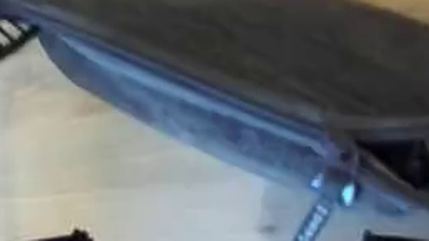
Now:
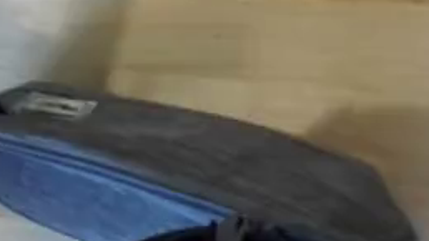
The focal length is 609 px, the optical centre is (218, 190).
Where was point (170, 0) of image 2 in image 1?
out of view
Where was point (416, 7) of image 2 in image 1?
out of view
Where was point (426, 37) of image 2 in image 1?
out of view
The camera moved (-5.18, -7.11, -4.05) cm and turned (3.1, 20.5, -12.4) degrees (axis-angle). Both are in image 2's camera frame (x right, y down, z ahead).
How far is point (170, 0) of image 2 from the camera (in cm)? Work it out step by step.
Match in image 1: out of view, so can't triangulate
Depth ~ 33.5 cm
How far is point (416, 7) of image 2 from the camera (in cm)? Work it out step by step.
Match in image 1: out of view, so can't triangulate
Depth ~ 31.1 cm
